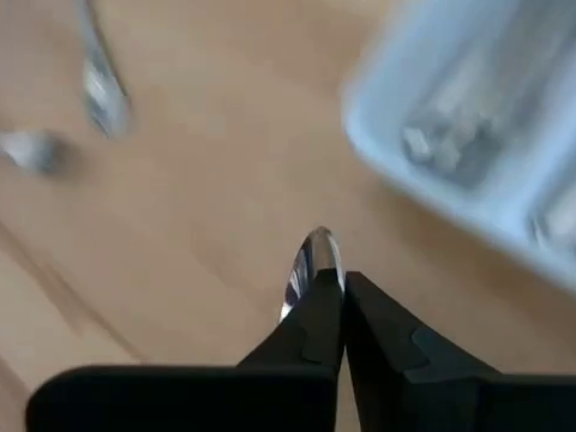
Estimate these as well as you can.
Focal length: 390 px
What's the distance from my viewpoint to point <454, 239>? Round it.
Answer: Point <454, 239> sits about 15 centimeters away.
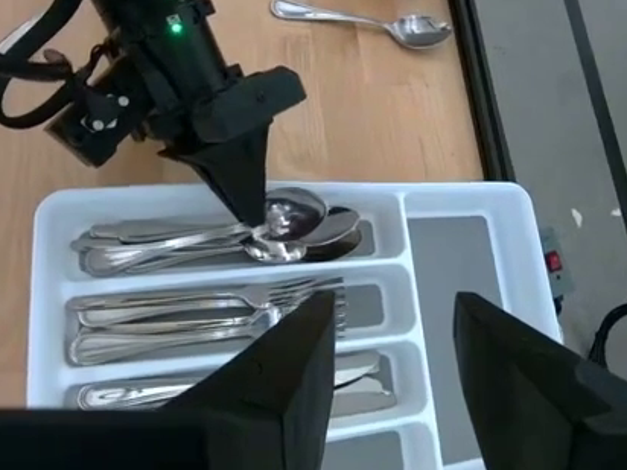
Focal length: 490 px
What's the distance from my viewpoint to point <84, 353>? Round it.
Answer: Point <84, 353> sits about 35 centimeters away.
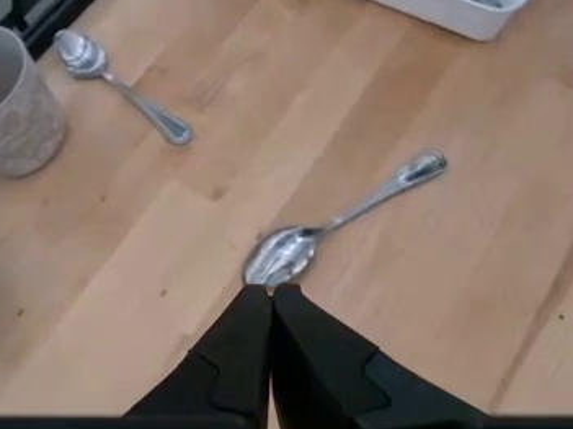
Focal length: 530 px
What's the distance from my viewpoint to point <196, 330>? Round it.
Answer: Point <196, 330> sits about 38 centimeters away.
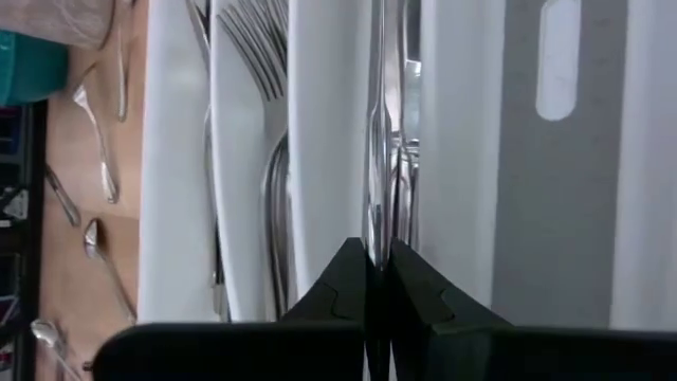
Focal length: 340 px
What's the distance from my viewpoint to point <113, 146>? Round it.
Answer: Point <113, 146> sits about 38 centimeters away.
